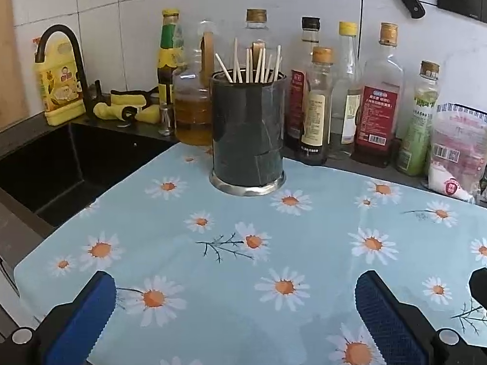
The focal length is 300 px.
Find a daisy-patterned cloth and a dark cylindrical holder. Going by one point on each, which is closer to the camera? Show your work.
Daisy-patterned cloth: at (236, 328), depth ≈ 25.1 cm
Dark cylindrical holder: at (247, 110), depth ≈ 36.6 cm
Compare the depths: 25.1 < 36.6
Closer to the camera: daisy-patterned cloth
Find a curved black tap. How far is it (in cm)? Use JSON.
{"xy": [50, 31], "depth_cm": 50.2}
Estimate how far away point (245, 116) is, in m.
0.371
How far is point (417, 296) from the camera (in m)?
0.263
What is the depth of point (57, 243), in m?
0.337
